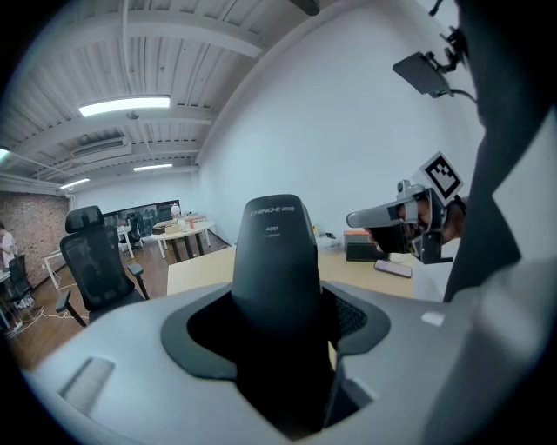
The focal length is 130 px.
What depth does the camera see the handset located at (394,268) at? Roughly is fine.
0.4 metres
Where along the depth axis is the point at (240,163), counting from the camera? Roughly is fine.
1.7 metres
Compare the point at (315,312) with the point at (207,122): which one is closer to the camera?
The point at (315,312)
